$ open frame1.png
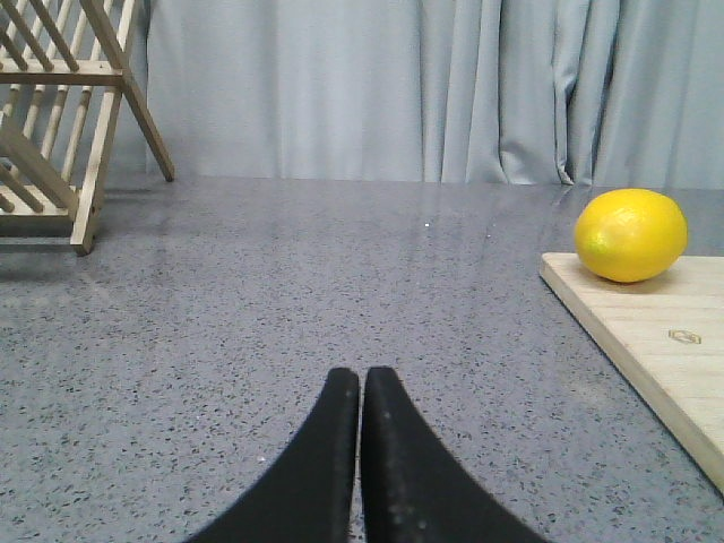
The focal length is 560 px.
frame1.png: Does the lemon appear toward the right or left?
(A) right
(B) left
(A)
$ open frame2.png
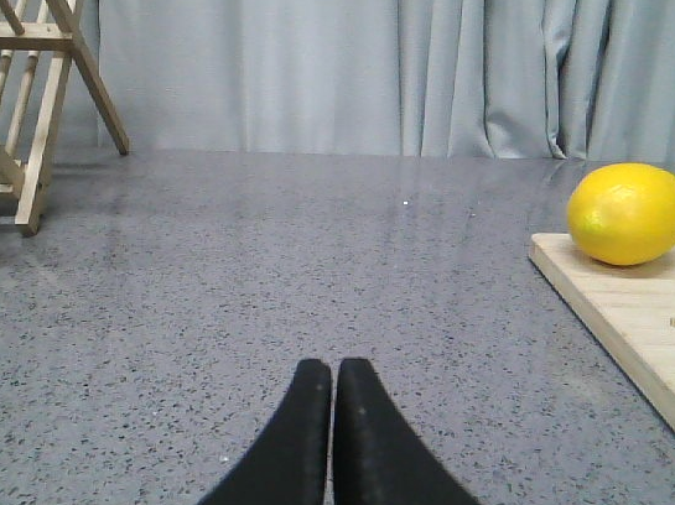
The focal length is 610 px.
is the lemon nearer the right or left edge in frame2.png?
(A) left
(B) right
(B)
